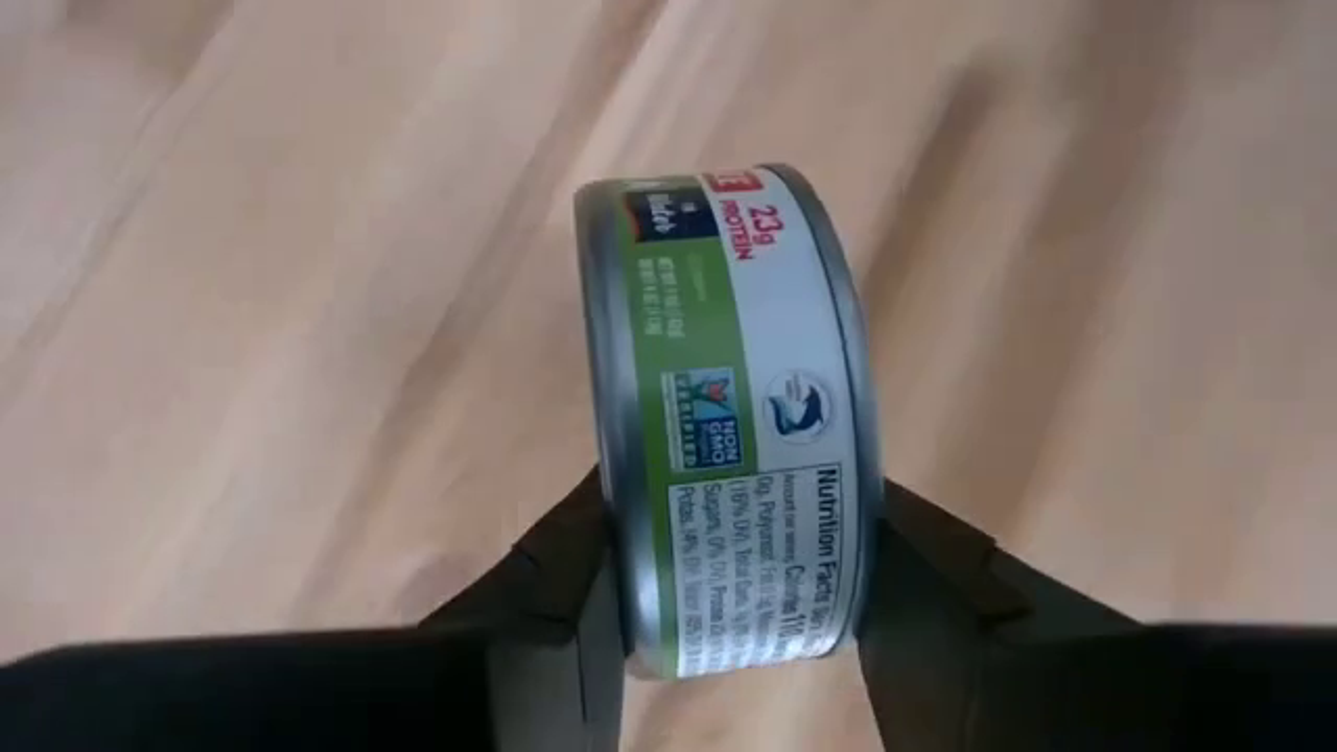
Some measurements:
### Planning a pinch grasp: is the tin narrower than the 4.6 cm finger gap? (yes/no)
yes

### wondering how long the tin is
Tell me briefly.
Somewhere around 6.8 cm.

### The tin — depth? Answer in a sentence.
It's roughly 8.1 cm from the lens.

